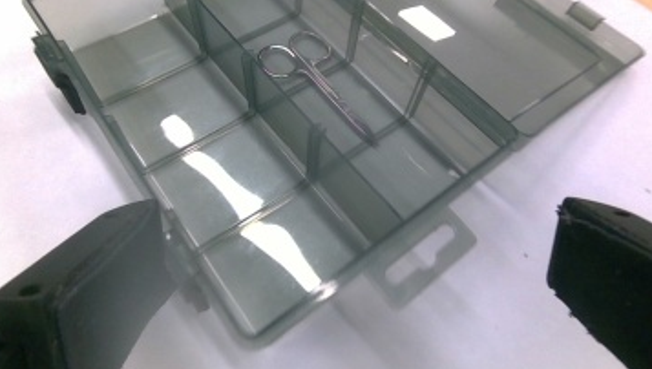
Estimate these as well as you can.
how far away is the surface at column 441, row 15 from the camera in this shot
(in cm)
24.6 centimetres
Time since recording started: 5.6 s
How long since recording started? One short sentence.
It has been 5.6 s since recording started.
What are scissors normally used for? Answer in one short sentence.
They are normally used for cutting things.
Now find how far the scissors at column 316, row 77 is from the surface at column 561, row 190. (in cm)
13.6 centimetres
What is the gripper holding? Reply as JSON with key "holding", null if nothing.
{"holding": null}
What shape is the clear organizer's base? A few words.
Rectangular, with divided compartments
